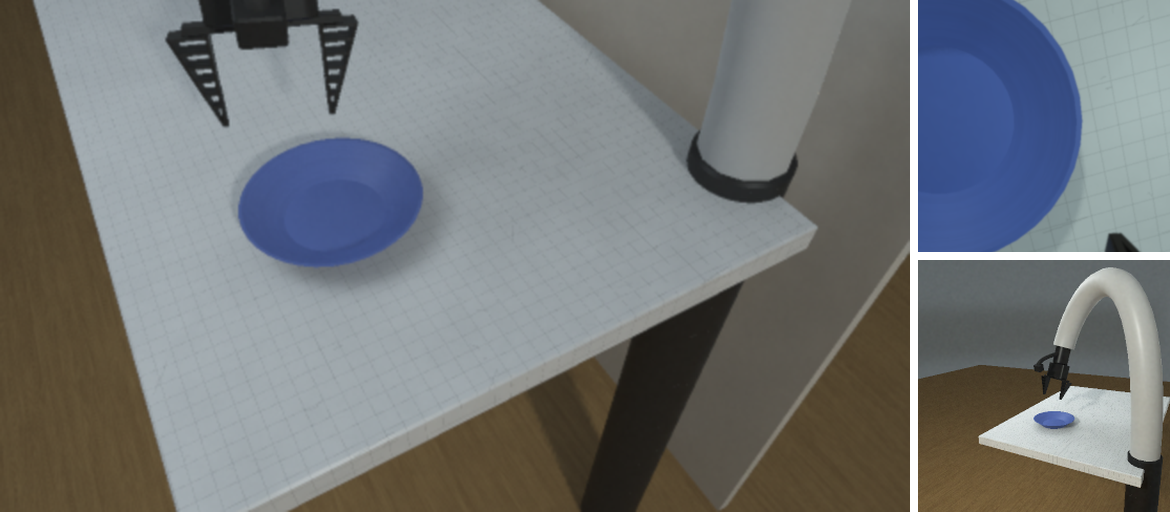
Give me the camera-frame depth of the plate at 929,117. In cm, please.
Around 19.7 cm.

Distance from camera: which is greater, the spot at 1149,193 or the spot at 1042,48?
Probably the spot at 1149,193.

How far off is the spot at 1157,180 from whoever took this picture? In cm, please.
It's 23.9 cm away.

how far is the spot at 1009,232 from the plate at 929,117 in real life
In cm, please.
Straight line: 7.8 cm.

